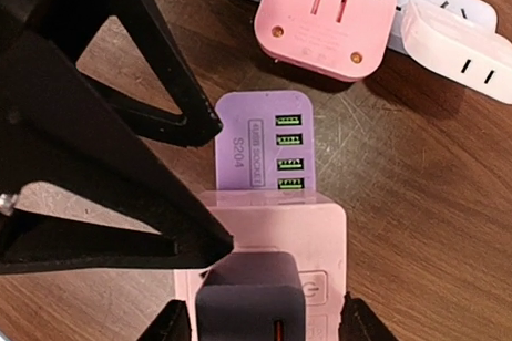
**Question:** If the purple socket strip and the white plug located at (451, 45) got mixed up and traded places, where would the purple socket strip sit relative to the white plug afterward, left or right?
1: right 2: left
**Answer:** 1

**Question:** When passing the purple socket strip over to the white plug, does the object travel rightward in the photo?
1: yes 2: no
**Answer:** 1

